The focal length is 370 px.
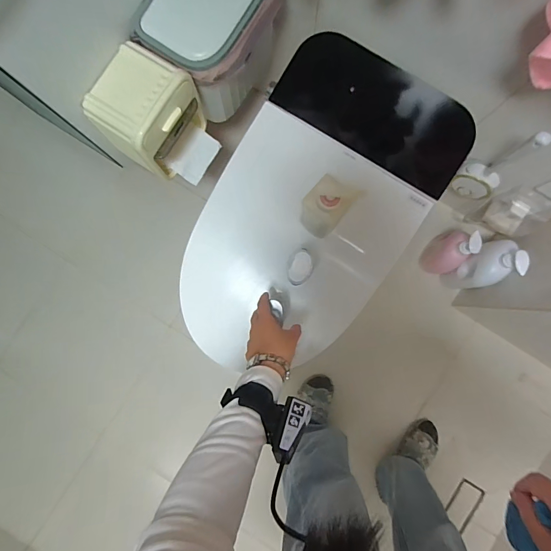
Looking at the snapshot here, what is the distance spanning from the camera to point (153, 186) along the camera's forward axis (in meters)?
1.378

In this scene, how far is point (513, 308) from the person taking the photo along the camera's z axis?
1020 millimetres

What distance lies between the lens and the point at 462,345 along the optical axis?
1.142m

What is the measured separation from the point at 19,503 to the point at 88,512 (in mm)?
200

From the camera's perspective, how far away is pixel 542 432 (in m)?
1.101

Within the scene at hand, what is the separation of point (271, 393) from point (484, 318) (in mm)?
902

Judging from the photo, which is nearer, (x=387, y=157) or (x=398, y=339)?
(x=387, y=157)

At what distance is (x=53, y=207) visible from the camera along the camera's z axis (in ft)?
4.385

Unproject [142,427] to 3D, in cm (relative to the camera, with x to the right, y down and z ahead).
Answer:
(-43.7, 50.0, 120.7)

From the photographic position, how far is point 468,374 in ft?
3.761

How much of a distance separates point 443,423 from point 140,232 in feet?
4.130

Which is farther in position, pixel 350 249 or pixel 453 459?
pixel 453 459

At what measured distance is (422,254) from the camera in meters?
1.092

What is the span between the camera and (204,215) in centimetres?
72.3

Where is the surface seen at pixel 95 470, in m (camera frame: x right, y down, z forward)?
(-0.573, 0.621, 1.162)

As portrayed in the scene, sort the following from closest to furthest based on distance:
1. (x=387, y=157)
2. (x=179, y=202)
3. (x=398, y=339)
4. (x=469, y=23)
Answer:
(x=469, y=23), (x=387, y=157), (x=398, y=339), (x=179, y=202)

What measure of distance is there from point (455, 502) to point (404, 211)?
0.951 meters

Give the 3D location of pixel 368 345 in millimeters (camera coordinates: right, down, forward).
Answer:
(317, 237, 1248)

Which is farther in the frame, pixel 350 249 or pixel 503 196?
pixel 503 196

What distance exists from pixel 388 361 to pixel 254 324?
82.1 cm

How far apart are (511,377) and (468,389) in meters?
0.129

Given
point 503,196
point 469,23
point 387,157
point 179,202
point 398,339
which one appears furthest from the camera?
point 179,202

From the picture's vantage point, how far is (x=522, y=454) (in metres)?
1.110
